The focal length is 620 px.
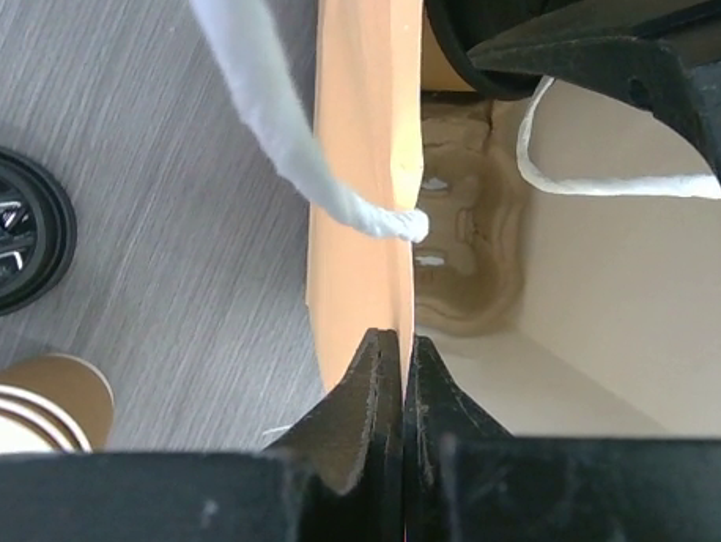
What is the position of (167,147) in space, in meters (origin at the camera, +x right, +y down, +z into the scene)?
(-0.108, -0.070, 0.358)

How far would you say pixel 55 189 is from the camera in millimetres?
335

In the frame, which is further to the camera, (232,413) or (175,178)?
(232,413)

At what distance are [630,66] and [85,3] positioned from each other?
312 mm

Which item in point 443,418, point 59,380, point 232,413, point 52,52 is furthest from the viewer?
point 232,413

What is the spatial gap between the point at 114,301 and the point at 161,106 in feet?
0.38

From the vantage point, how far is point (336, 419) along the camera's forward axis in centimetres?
8.7

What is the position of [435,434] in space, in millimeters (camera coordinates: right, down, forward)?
(10, 21, 80)

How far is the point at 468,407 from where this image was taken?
0.300ft

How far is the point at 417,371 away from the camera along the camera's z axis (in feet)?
0.35

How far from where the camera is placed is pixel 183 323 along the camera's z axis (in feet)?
1.24

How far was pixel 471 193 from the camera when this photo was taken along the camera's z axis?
35.0 centimetres

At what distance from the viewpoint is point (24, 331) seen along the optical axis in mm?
365

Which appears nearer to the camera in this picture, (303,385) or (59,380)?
(59,380)

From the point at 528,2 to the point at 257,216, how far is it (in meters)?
0.20

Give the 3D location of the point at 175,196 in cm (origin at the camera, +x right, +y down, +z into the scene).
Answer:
(-10.5, -4.3, 36.3)

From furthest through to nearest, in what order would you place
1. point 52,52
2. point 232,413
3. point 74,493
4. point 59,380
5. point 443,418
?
point 232,413 → point 52,52 → point 59,380 → point 443,418 → point 74,493

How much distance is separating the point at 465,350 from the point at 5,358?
259mm

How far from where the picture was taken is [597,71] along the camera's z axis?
0.447ft

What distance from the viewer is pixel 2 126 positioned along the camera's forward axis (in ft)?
1.13

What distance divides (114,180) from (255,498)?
35.5 centimetres

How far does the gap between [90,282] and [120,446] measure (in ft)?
0.33

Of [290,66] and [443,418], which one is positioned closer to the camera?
[443,418]
